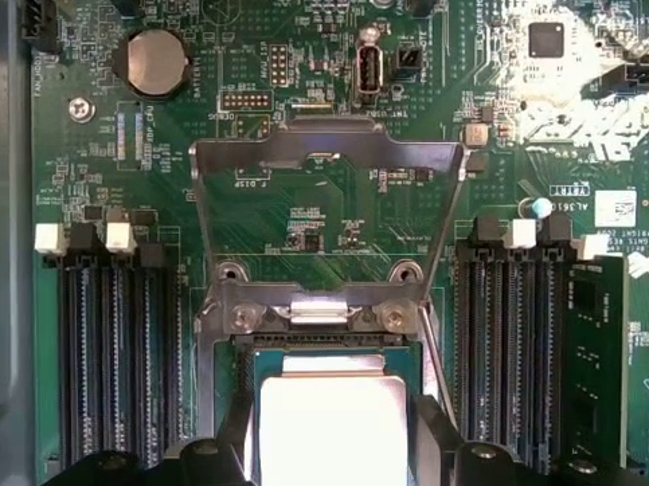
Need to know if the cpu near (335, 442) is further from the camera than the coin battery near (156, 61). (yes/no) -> No.
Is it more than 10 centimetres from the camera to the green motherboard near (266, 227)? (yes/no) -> Yes.
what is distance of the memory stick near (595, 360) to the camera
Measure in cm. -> 15.1 centimetres.
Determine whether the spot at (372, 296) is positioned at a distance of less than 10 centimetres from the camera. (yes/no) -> No.
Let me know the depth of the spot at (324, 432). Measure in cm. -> 13.6 centimetres.
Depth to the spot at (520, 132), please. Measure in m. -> 0.171 metres.
